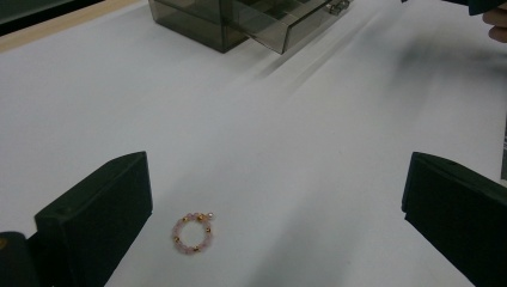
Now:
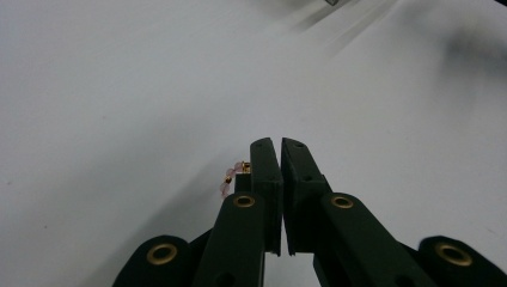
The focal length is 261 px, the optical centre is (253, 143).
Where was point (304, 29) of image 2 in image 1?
[266, 75]
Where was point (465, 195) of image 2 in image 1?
hidden
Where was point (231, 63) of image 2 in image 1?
[205, 118]
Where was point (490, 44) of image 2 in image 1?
[451, 45]
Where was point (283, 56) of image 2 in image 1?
[248, 102]
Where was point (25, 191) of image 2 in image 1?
hidden
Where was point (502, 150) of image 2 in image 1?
[458, 143]
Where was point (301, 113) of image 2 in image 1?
[262, 146]
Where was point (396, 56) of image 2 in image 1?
[351, 79]
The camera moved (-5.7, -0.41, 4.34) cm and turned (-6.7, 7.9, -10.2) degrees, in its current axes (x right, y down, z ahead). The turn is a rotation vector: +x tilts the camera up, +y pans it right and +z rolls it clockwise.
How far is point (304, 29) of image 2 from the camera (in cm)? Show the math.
Same point in image 1: (266, 75)
Lens distortion: small
Without the rotation = (266, 75) rotated by (6.7, -7.9, 10.2) degrees = (245, 42)
Shift in x = 245 - 304 = -59 px
Pixels from centre = 245 - 253 = -8 px
Depth = (focal length * move right - pixels from centre * move ahead) / shift = (261 * (-5.7) - (-8) * 4.34) / (-59) = (-1487.7 - (-34.72)) / (-59) = -1452.98 / (-59) = 24.6 cm
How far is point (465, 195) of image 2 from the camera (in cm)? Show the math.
Same point in image 1: hidden, so can't triangulate
Estimated depth: about 18.4 cm
